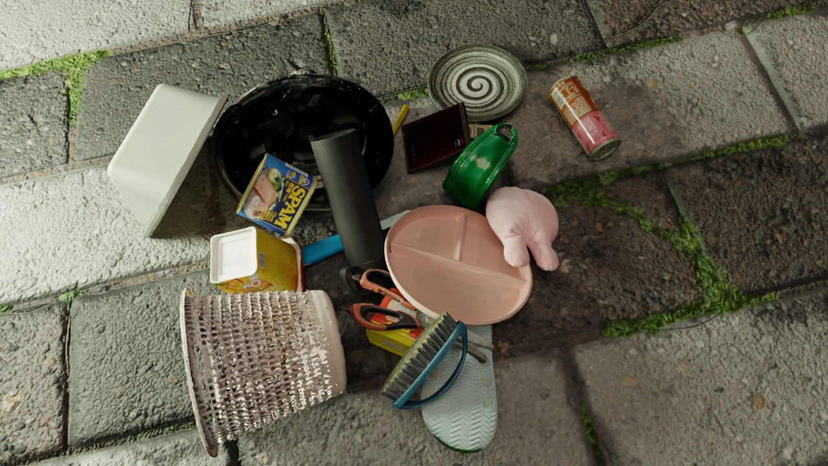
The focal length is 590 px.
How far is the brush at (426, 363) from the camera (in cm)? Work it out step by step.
Edge pixels: (464, 324), (398, 408)
True span parallel to the image plane: about 14.1 cm
Span in pixels = sqrt((464 - 398)^2 + (408 - 324)^2) = 107 px
Depth = focal length * true span / span in pixels = 590 * 14.1 / 107 = 77.7 cm
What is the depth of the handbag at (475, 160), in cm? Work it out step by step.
Edge pixels: (509, 123), (457, 201)
True span parallel to the image plane: about 14.9 cm
Span in pixels = sqrt((509 - 457)^2 + (201 - 123)^2) = 94 px
Depth = focal length * true span / span in pixels = 590 * 14.9 / 94 = 93.5 cm
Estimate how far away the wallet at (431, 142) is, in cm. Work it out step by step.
Edge pixels: (403, 149), (468, 124)
True span parallel to the image plane: about 11.8 cm
Span in pixels = sqrt((468 - 403)^2 + (149 - 124)^2) = 70 px
Depth = focal length * true span / span in pixels = 590 * 11.8 / 70 = 99.5 cm
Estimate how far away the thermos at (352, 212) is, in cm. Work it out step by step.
Edge pixels: (329, 133), (366, 294)
True span parallel to the image plane: about 24.5 cm
Span in pixels = sqrt((366 - 329)^2 + (294 - 133)^2) = 165 px
Depth = focal length * true span / span in pixels = 590 * 24.5 / 165 = 87.6 cm
